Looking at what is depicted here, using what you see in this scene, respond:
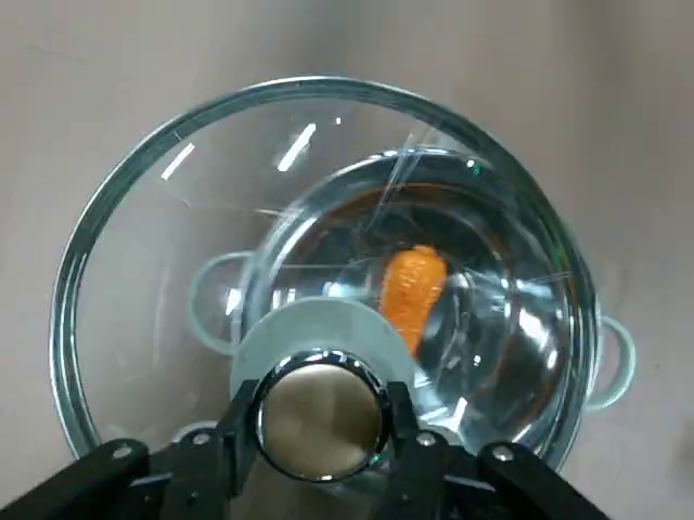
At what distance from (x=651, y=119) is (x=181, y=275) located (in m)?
0.461

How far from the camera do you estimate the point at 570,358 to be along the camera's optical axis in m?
0.201

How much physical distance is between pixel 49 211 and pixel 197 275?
16.3cm

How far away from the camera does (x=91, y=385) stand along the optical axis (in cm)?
32.8

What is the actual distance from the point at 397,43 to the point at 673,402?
45.0 cm

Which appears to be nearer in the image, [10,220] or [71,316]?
[71,316]

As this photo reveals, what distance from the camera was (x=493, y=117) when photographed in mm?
398

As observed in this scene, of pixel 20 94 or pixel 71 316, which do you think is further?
pixel 20 94

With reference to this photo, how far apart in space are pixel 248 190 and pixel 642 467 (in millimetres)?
473

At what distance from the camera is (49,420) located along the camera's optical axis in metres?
0.392

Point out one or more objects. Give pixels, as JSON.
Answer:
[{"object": "glass lid", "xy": [140, 282]}]

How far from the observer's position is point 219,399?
1.192 ft

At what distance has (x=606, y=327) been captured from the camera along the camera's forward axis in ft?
1.340

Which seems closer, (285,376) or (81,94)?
(285,376)

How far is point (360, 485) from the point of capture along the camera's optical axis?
27.3 cm

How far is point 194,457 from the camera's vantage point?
9.9 cm

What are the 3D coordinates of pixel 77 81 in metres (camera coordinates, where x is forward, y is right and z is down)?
(0.377, -0.245, -0.167)

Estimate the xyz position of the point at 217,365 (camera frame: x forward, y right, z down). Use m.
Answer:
(0.370, -0.116, 0.088)
